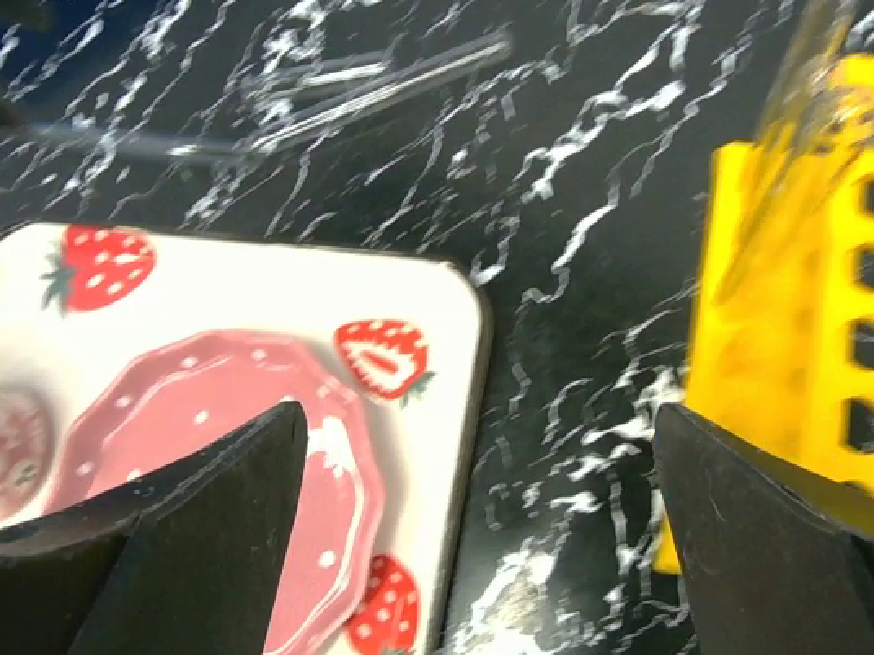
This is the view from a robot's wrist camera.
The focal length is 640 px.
To line up with the gripper, the yellow holed plastic rack @ <778, 377> should be shifted sideways, as seen in the image, to the left.
The strawberry-print tray @ <64, 303>, as compared with the yellow holed plastic rack @ <778, 377>, is found further to the left in the image.
